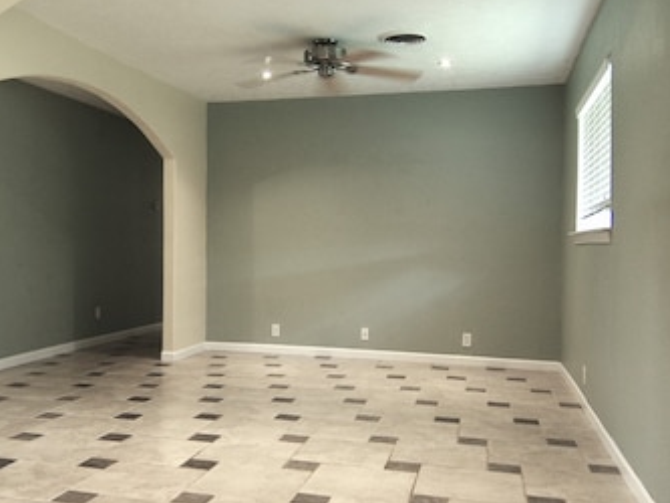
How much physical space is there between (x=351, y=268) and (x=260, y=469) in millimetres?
4110

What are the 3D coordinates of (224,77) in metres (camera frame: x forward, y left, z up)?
(6.80, 1.02, 1.60)

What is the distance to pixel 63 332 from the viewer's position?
25.1 feet

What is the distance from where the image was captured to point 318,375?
6755 mm

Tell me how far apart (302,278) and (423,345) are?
1.41 m

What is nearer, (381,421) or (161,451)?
(161,451)

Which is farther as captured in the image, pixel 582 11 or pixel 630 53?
pixel 582 11

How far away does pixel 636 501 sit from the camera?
11.7 feet

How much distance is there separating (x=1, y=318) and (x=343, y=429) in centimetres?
362

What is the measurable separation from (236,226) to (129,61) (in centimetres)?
247

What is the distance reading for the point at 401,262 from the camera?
776cm

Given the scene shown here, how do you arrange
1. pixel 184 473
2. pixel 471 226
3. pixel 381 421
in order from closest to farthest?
pixel 184 473 < pixel 381 421 < pixel 471 226

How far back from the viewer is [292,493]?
11.6ft

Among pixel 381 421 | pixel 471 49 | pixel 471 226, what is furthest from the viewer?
pixel 471 226

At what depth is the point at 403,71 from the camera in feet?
21.7

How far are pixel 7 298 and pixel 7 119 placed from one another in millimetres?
1683

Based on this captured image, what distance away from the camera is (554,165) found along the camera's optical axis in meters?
7.48

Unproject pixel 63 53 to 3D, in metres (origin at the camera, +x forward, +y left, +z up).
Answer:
(5.17, 1.95, 1.42)

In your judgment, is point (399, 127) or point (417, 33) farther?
point (399, 127)

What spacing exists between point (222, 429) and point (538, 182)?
4.27m

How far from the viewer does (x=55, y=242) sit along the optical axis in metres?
7.53

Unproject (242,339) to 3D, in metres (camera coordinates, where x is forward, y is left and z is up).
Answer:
(8.03, 1.01, -0.95)

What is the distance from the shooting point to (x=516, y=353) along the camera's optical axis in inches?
296
